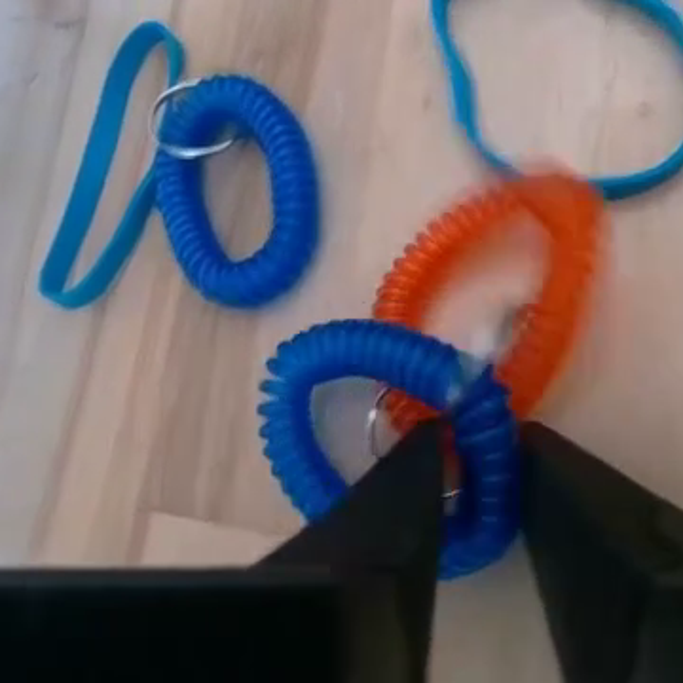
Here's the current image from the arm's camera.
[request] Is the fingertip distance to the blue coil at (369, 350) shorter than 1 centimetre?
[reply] No.
